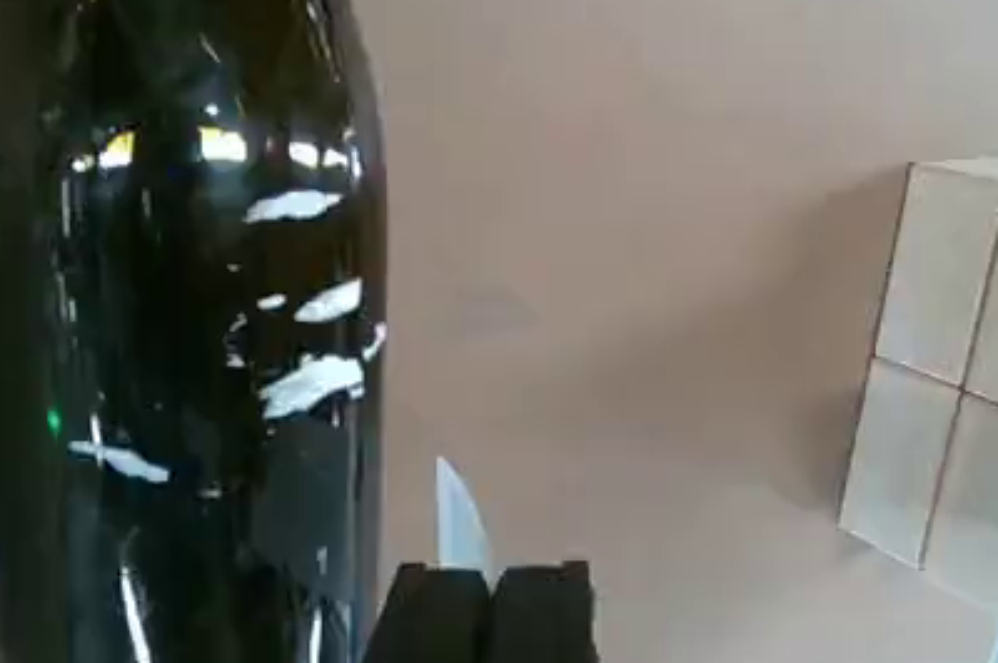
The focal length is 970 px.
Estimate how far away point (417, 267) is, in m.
0.296
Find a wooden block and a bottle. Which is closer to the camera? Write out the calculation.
Wooden block: at (909, 412), depth ≈ 47.4 cm
Bottle: at (165, 170), depth ≈ 16.5 cm
Compare the depths: 16.5 < 47.4
Answer: bottle
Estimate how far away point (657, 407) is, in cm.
39.0
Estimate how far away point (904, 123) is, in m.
0.441
